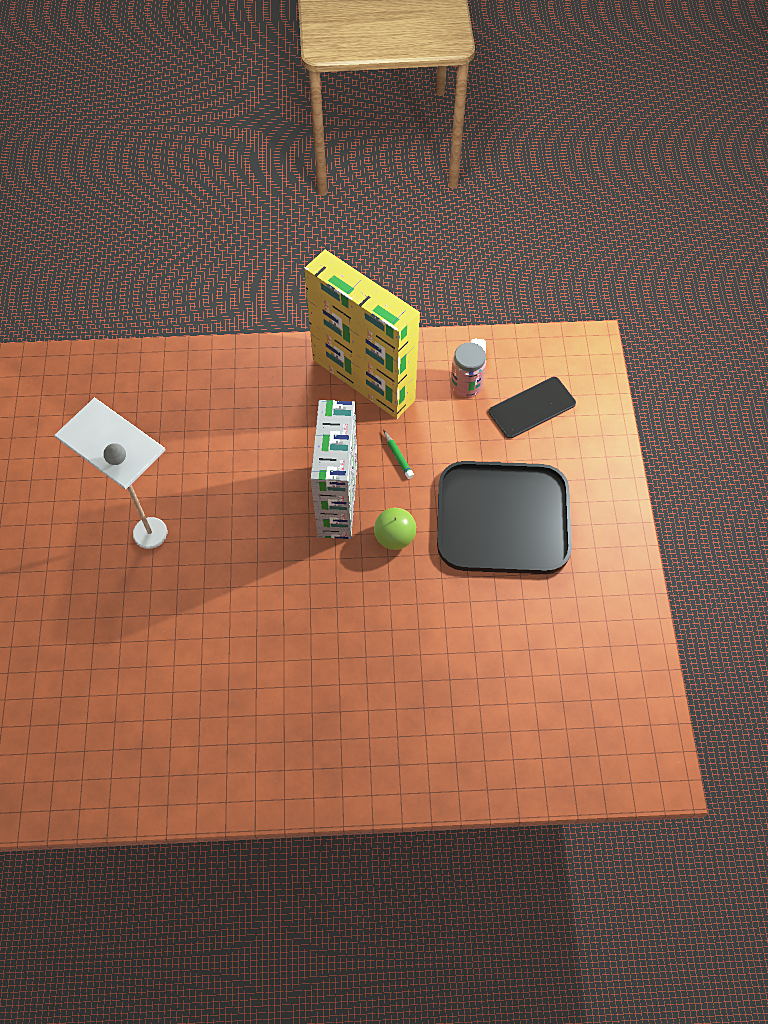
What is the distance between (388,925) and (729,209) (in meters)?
2.158

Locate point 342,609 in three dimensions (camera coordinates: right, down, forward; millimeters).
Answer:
(-71, 166, 1790)

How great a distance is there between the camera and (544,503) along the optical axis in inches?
74.03

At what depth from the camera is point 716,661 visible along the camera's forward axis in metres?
2.400

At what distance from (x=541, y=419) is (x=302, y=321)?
3.520 feet

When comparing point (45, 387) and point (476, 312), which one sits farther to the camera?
point (476, 312)

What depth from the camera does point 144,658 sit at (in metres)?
1.750

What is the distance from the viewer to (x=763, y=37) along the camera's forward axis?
334.6 centimetres

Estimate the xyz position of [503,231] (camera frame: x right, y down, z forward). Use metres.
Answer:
(0.338, -0.794, 2.978)

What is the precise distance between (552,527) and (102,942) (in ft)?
4.063

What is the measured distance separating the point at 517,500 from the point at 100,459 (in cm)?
73.7

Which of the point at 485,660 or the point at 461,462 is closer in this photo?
the point at 485,660

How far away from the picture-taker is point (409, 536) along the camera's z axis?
1.799m

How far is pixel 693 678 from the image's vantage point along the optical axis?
7.814ft

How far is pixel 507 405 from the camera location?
1968mm

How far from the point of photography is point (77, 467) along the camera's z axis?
1915 mm

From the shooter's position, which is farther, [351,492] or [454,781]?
[351,492]
